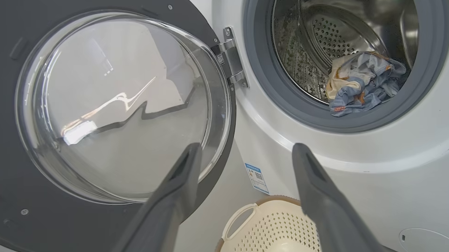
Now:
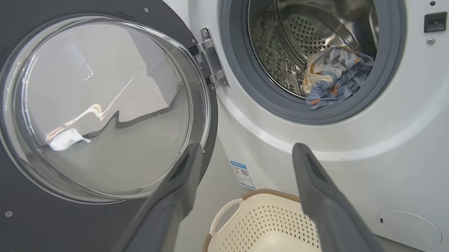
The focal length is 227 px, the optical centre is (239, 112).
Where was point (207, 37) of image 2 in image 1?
[230, 36]
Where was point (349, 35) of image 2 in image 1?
[376, 39]
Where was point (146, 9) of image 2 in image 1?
[170, 6]
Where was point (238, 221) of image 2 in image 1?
[251, 226]
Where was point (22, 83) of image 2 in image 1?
[44, 77]
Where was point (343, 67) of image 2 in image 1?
[372, 74]
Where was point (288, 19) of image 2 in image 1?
[312, 19]
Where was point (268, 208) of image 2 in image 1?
[282, 215]
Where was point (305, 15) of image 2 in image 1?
[330, 16]
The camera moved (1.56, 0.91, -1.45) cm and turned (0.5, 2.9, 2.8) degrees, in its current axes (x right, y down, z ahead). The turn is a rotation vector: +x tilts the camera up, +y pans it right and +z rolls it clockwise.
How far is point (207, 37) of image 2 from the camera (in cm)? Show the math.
Same point in image 1: (230, 36)
Lens distortion: small
Without the rotation = (230, 36) rotated by (-0.5, -2.9, -2.8) degrees = (215, 39)
Parallax in x = 215 - 207 = 8 px, too small to triangulate
Depth by eye ~ 47.4 cm
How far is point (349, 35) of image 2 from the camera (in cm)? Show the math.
Same point in image 1: (376, 39)
Lens distortion: small
Without the rotation = (376, 39) rotated by (-0.5, -2.9, -2.8) degrees = (357, 37)
Parallax in x = 357 - 349 = 8 px, too small to triangulate
Depth by eye ~ 57.3 cm
